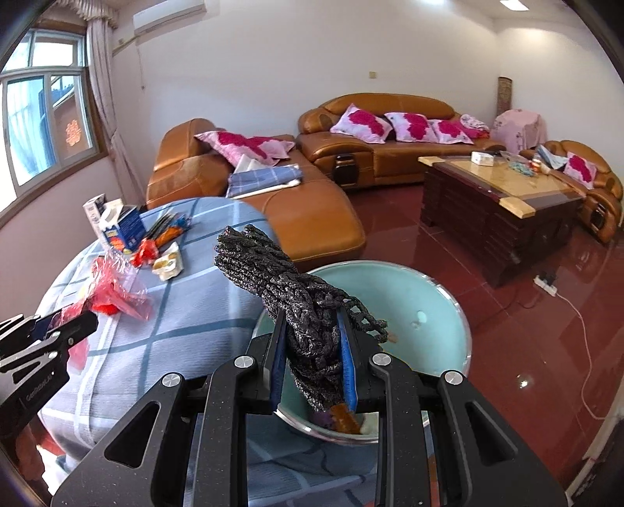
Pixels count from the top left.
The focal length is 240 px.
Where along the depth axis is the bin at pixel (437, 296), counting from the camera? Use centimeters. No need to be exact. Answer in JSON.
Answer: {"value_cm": 25}
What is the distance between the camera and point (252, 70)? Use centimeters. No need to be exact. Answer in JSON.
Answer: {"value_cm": 192}
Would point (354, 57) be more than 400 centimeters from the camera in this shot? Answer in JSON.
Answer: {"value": false}
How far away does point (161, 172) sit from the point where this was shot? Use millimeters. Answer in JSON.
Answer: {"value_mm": 1120}
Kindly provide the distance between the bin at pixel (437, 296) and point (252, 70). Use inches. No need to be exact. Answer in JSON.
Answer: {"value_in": 106}
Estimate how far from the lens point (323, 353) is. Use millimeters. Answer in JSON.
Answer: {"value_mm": 98}
